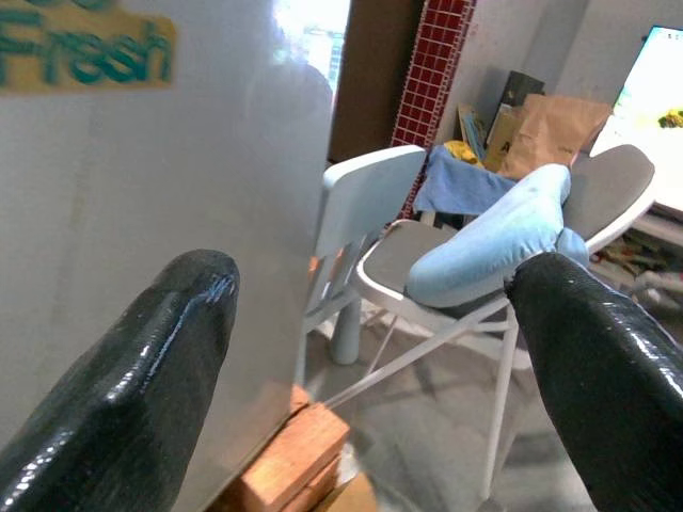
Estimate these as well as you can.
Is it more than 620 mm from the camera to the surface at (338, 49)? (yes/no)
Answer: no
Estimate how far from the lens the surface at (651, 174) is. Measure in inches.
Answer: 26.8 in
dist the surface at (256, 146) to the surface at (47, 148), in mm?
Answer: 196 mm
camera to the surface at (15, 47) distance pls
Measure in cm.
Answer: 22.5 cm
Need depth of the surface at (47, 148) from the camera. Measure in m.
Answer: 0.258 m
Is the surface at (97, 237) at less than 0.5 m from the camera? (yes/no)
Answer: yes
